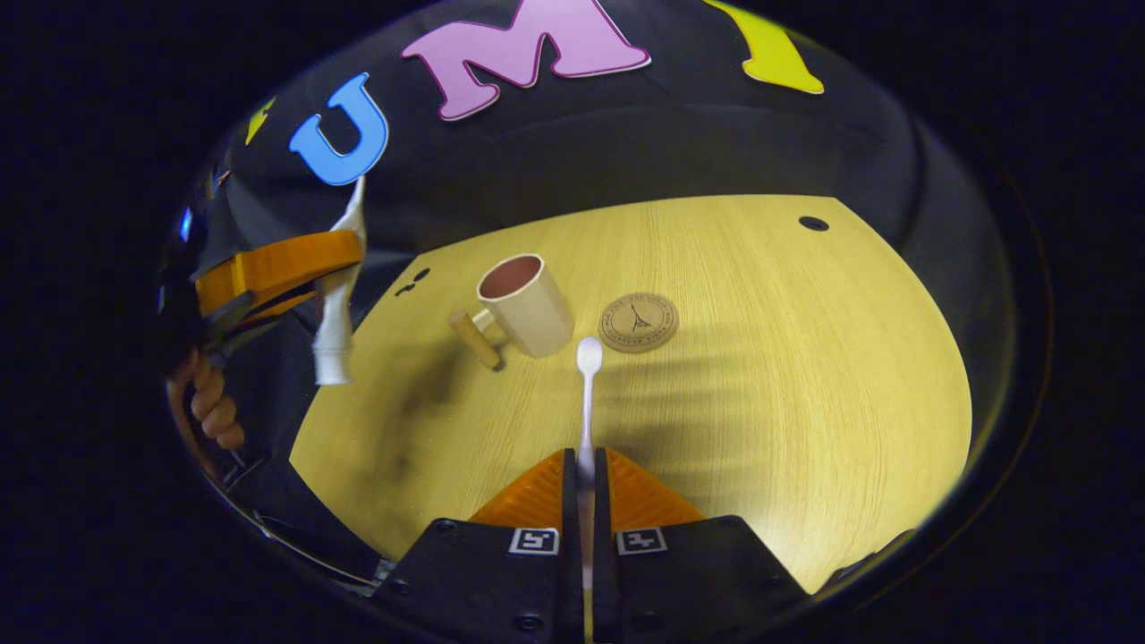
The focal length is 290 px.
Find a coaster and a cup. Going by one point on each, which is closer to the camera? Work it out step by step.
Coaster: pixel (637, 322), depth ≈ 31.1 cm
Cup: pixel (525, 303), depth ≈ 26.5 cm
Comparison: 26.5 < 31.1
Closer to the camera: cup
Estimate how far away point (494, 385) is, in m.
0.316
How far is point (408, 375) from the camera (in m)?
0.383
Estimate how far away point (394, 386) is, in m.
0.376
